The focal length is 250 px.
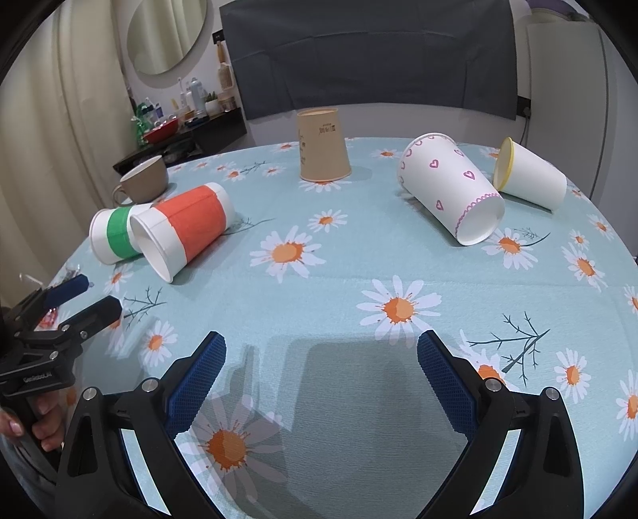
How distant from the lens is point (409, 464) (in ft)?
0.270

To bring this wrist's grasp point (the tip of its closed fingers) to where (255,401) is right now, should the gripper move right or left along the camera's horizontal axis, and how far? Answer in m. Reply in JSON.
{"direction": "left", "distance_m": 0.036}

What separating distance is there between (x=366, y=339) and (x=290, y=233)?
0.126m

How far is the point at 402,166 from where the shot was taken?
0.684ft

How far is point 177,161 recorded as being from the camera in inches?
33.64

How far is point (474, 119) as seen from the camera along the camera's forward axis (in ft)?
2.251

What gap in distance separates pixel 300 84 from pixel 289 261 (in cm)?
91.3

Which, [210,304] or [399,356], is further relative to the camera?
[210,304]

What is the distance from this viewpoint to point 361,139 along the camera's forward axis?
16.56 inches

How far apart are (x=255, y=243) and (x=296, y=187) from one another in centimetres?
11.2

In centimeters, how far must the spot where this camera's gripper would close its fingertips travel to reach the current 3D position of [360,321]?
3.2

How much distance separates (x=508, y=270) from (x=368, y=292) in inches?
4.74

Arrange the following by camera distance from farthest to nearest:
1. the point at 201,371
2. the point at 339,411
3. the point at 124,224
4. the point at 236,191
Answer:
the point at 236,191 → the point at 124,224 → the point at 339,411 → the point at 201,371

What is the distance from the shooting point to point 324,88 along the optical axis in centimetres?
76.9

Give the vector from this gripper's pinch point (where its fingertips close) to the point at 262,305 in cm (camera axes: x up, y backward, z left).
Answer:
(0.8, -4.0, 4.0)

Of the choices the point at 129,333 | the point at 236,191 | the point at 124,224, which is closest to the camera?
the point at 129,333

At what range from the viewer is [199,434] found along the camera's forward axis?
0.341 feet

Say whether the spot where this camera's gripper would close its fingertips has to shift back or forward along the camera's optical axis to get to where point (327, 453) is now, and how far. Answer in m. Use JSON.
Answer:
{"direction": "back", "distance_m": 0.035}

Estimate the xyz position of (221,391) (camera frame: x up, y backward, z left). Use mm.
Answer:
(-75, -124, 58)

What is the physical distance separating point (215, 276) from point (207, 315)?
4.2cm

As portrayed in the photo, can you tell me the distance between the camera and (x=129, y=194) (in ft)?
1.161

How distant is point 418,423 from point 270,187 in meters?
0.303

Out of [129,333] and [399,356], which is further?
[129,333]

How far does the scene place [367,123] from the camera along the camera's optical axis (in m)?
0.838

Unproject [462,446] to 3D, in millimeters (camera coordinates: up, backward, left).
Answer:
(-90, -82, -72)

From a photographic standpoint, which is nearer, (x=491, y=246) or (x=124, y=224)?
(x=491, y=246)

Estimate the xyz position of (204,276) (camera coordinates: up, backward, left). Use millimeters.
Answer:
(-10, -201, 101)
